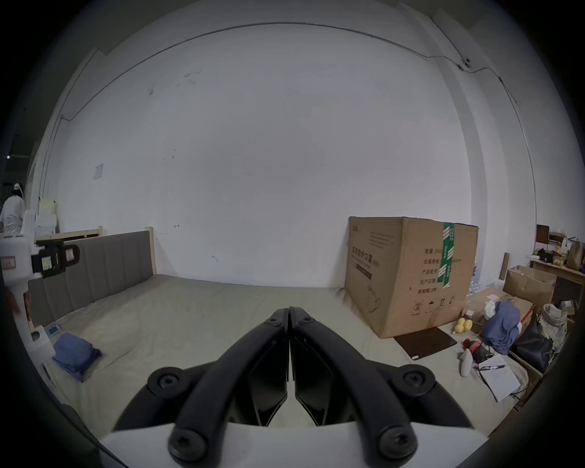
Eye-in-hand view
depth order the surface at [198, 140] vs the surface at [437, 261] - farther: The surface at [198, 140]
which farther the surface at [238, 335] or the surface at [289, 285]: The surface at [289, 285]
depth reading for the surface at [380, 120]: 1052 millimeters
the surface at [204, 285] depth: 1042 millimeters
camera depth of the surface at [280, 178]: 1101 millimeters
